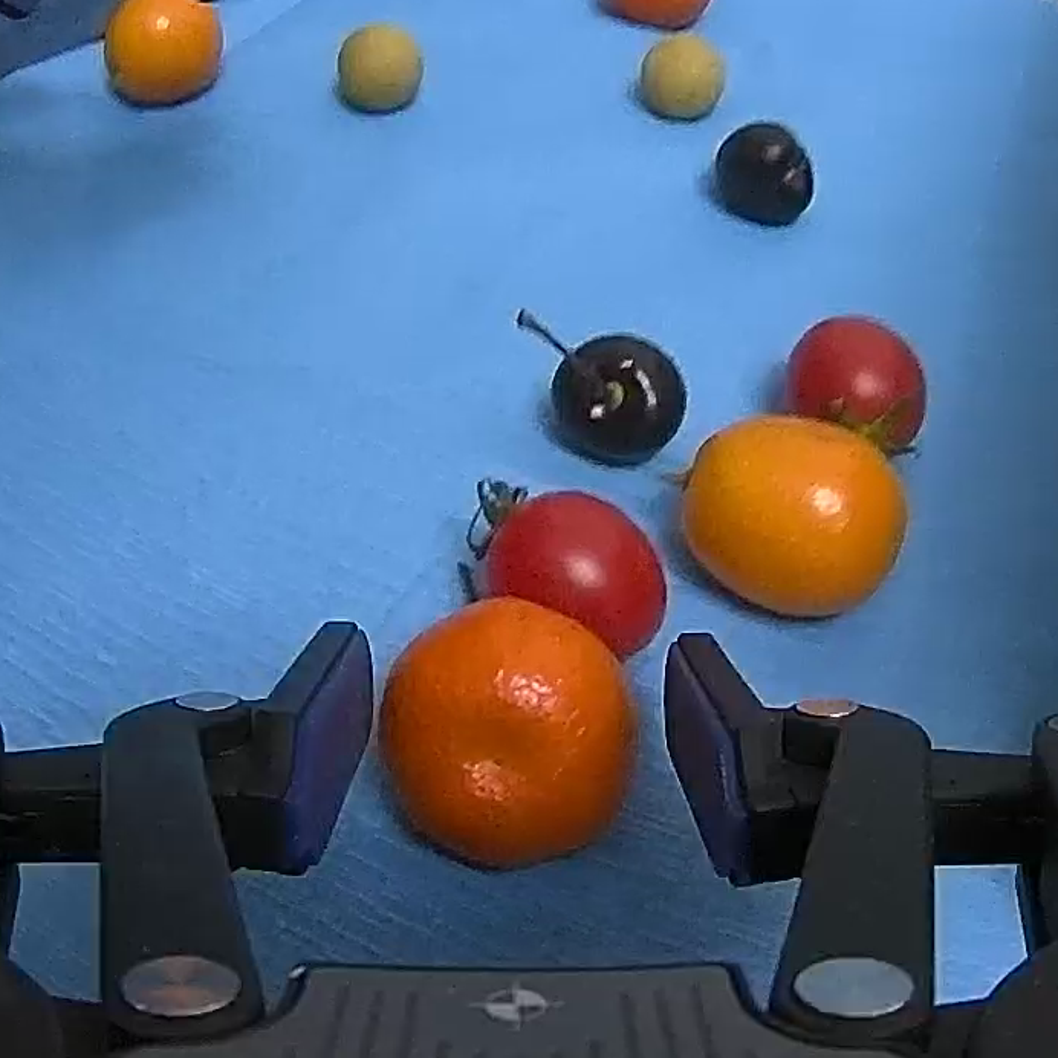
1. Is the dark cherry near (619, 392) on the right-hand or left-hand side of the tangerine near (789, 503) in this picture?
A: left B: right
A
2. Given a 4 inches finger opening, is the tangerine narrow enough?
A: Yes B: No
A
3. Compared with the dark cherry, is the red tomato near (849, 372) on the right or the left in the picture?
A: left B: right
B
